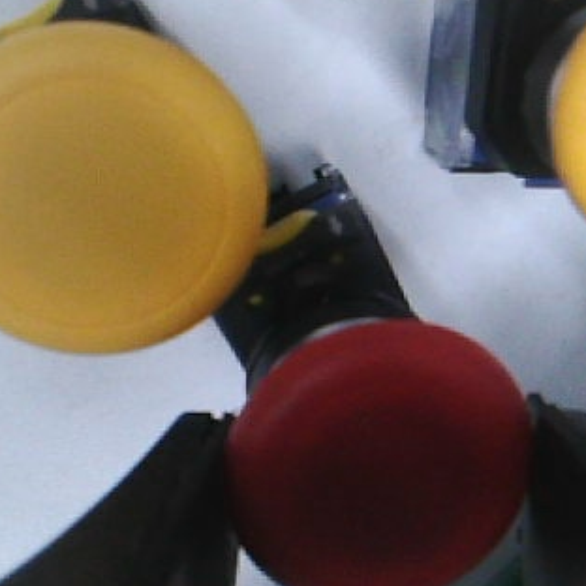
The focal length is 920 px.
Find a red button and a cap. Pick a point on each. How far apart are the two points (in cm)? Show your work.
Red button: pixel (380, 446), depth ≈ 11.4 cm
Cap: pixel (92, 168), depth ≈ 10.3 cm
Offset in the image plane ≈ 4.6 cm
Depth offset = 11.4 − 10.3 = 1.1 cm
Straight-line distance = √(offset in the image plane² + depth offset²) = √(4.6² + 1.1²) = 4.7 cm
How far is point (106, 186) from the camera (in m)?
0.104
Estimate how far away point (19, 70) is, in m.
0.099
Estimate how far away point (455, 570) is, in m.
0.119
